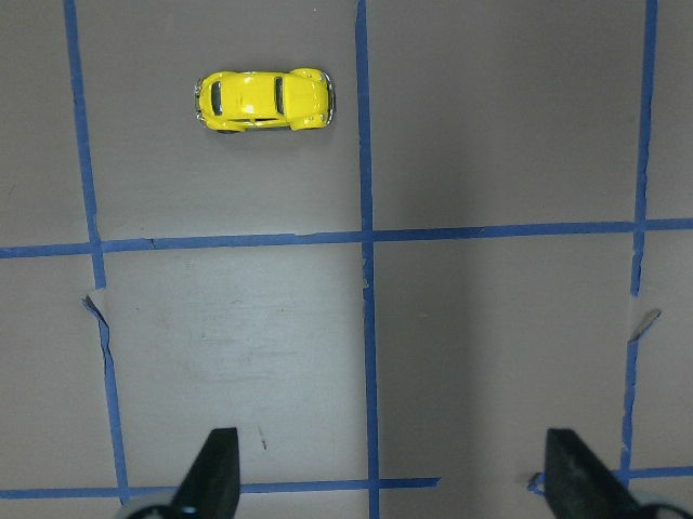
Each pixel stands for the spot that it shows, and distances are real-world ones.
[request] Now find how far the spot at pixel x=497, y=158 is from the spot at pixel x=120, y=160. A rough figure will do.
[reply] 33 cm
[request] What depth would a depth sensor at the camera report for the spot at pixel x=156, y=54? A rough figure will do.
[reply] 42 cm
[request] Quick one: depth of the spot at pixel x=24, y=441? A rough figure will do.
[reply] 47 cm
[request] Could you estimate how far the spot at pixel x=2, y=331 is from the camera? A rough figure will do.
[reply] 46 cm
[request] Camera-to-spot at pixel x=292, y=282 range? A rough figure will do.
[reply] 45 cm
